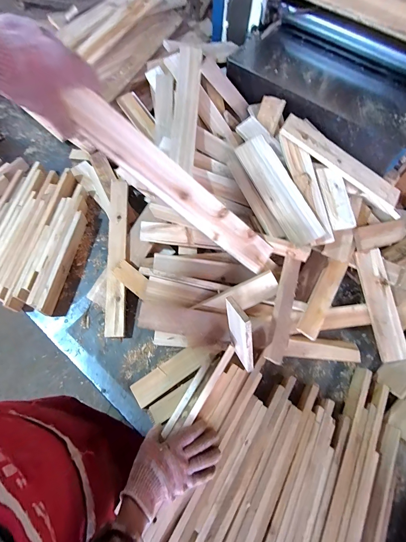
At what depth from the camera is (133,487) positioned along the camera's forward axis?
45.7 cm

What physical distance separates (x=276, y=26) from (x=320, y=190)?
1.841 feet

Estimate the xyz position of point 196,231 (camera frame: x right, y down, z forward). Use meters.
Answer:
(-0.017, -0.102, 0.677)

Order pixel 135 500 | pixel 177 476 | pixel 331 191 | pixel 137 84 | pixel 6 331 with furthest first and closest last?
pixel 6 331 > pixel 137 84 > pixel 331 191 > pixel 177 476 > pixel 135 500

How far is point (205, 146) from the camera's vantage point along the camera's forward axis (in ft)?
2.22

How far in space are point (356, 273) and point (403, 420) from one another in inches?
13.59

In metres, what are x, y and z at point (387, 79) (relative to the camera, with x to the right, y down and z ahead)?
(0.497, -0.515, 0.711)

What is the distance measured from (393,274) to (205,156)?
567 mm

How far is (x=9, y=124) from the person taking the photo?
97.8 cm

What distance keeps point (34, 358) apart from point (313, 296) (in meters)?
1.26

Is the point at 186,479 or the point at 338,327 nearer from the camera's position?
the point at 186,479

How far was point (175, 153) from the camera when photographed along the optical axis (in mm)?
660

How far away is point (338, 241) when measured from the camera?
65.4 cm

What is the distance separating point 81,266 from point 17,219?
0.22m

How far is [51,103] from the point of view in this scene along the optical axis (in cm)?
35.1

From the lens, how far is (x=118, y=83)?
809 mm

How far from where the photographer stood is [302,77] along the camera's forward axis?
0.71m

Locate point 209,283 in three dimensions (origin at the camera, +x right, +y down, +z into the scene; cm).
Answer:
(1.7, 3.2, 64.5)

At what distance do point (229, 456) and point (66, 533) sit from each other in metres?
0.29

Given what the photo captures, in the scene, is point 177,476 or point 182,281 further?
point 182,281

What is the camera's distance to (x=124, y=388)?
624mm

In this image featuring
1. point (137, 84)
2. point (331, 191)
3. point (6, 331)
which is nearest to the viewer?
point (331, 191)

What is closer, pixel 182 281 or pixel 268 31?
pixel 182 281
